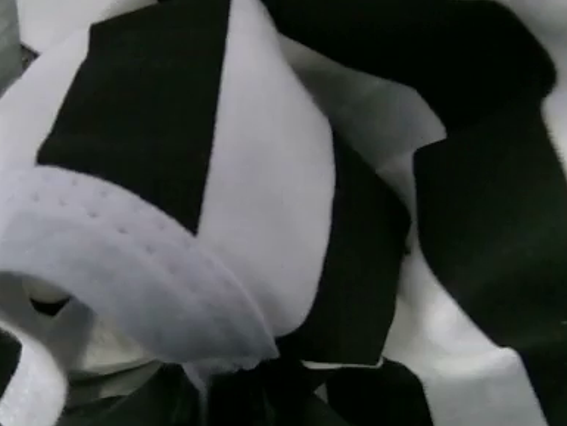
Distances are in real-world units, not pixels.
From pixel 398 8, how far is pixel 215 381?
2.75 inches

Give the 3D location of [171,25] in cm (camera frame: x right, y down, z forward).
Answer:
(-1.8, -3.0, 9.4)

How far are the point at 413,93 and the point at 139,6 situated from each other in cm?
5.4

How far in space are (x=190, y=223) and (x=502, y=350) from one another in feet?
0.198

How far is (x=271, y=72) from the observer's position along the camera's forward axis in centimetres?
9.4

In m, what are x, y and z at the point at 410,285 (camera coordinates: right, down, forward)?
(0.023, 0.013, 0.106)

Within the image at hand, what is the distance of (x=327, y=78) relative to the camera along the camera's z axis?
110mm

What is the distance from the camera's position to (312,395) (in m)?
0.094

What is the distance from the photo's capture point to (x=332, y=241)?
0.100 m

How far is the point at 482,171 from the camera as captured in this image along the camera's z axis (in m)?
0.101

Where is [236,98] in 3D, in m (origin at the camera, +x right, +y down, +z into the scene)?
(-0.007, -0.017, 0.089)

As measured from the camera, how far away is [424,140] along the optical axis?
11.2cm

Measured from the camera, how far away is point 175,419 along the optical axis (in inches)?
3.14

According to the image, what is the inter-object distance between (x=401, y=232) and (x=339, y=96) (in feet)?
0.092

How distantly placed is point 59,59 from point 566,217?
0.085m

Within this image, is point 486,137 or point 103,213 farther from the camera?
point 486,137

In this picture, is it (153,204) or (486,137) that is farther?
(486,137)

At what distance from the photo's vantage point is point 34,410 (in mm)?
103

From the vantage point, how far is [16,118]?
0.089 meters

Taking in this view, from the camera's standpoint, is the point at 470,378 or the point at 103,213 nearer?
the point at 103,213

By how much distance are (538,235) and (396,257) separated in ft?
0.079
